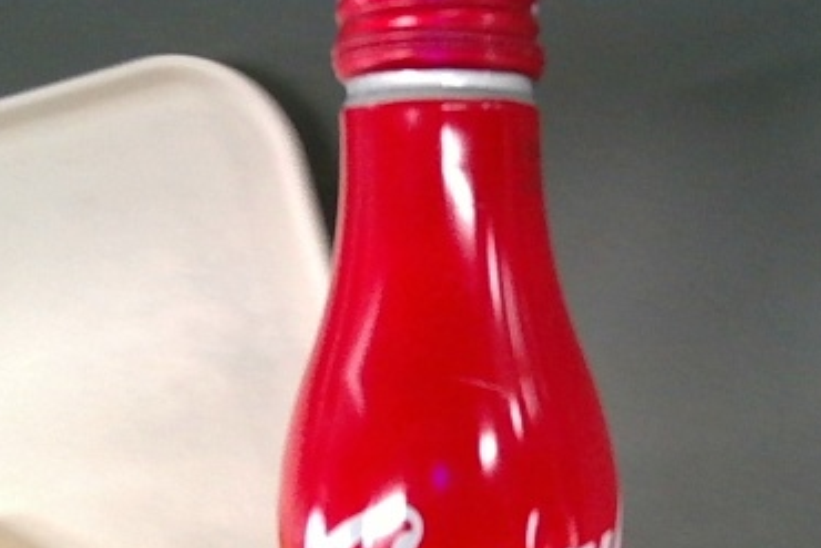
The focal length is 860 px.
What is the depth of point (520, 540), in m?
0.105
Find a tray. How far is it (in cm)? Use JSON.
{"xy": [58, 287], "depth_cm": 26.1}
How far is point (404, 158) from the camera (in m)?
0.105
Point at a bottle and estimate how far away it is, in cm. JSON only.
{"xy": [447, 515], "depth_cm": 10.3}
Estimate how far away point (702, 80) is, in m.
0.243
